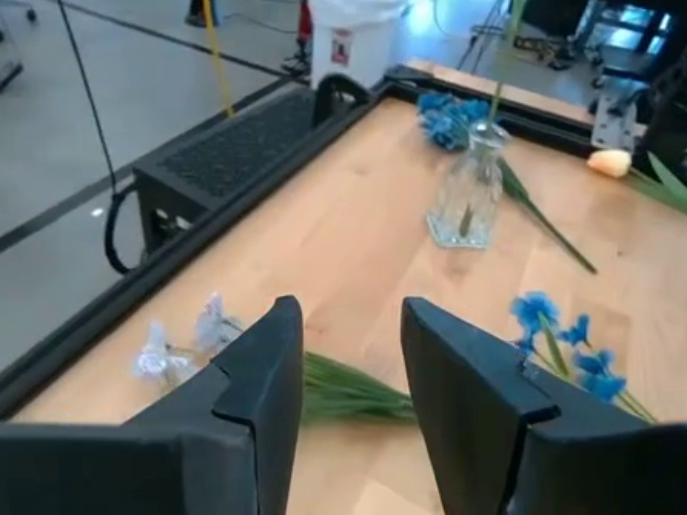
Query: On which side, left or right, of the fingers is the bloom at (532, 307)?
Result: right
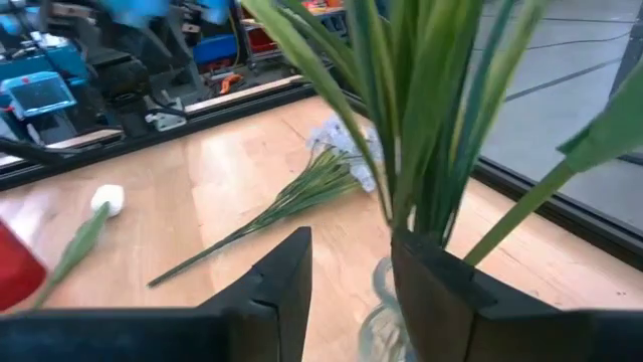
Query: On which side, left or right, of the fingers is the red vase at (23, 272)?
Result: left
